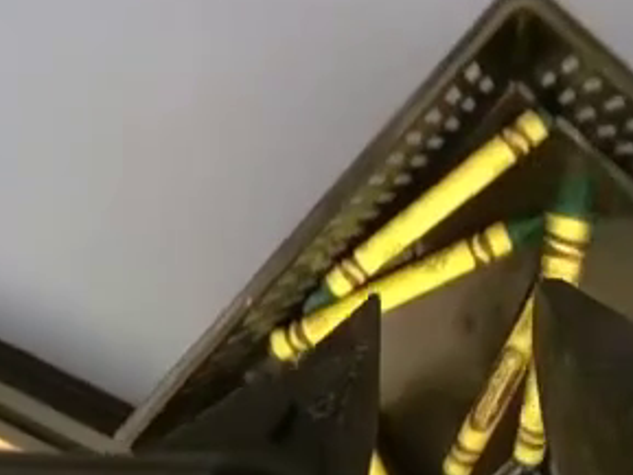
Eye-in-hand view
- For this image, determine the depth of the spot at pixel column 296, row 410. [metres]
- Maybe 0.067 metres.
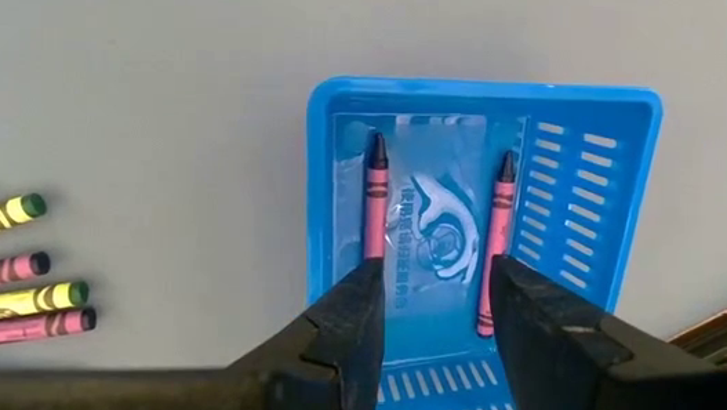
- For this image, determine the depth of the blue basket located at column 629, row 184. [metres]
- Maybe 0.146 metres.
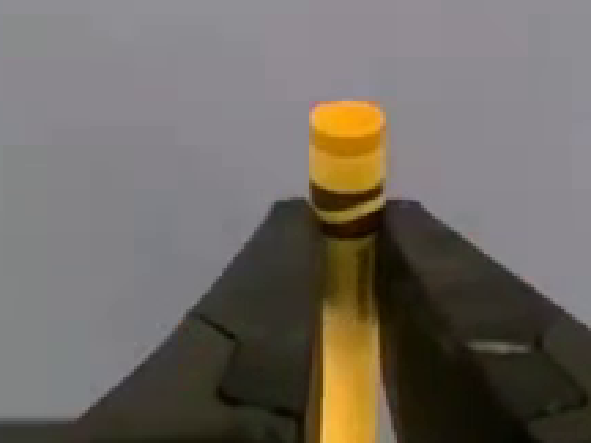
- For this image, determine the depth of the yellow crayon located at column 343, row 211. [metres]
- Maybe 0.100 metres.
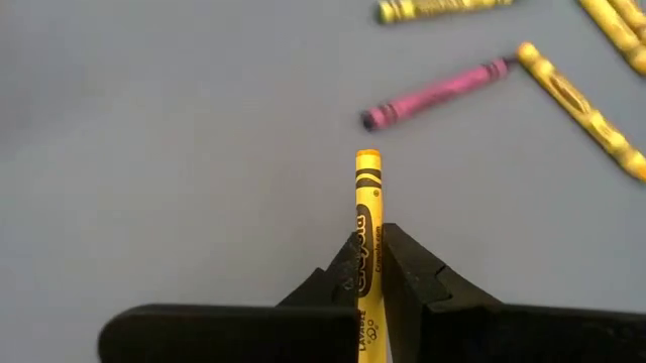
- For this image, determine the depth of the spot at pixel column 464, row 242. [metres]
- Maybe 0.142 metres.
